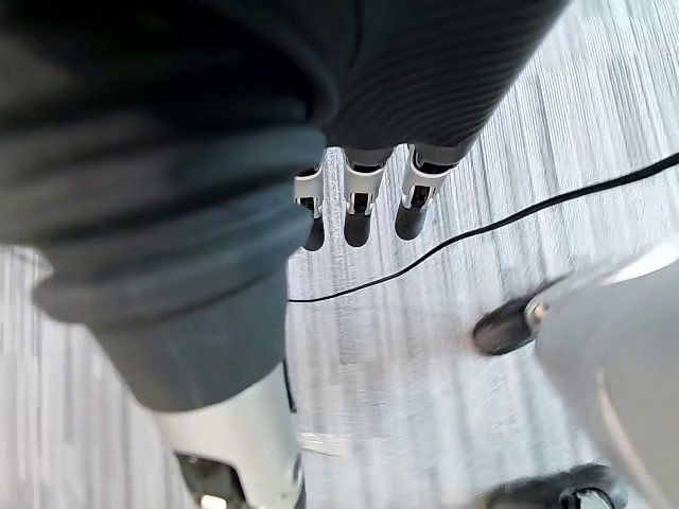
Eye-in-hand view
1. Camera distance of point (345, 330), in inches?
Around 23.1 in.
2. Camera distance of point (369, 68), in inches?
Around 2.4 in.
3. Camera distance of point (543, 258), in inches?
Around 20.0 in.
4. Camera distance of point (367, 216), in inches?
Around 7.2 in.
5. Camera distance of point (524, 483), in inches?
Around 19.4 in.
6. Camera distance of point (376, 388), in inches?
Around 22.3 in.
